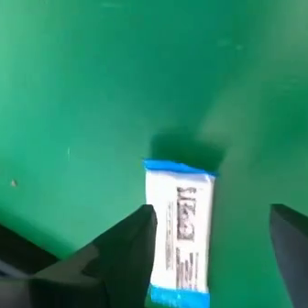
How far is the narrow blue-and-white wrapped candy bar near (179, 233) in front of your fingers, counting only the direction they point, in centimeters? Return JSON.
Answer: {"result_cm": 2.6}
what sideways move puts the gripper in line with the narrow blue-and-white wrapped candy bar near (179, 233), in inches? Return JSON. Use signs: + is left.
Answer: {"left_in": 0.6}
